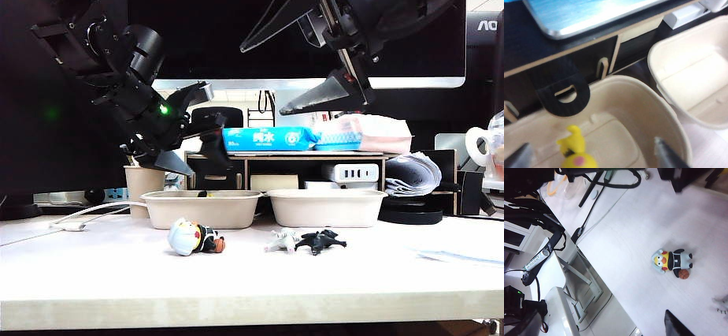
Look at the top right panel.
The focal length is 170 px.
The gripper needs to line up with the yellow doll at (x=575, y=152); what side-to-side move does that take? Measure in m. Maybe 0.021 m to the left.
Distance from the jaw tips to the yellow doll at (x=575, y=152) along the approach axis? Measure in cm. 3.5 cm ahead.
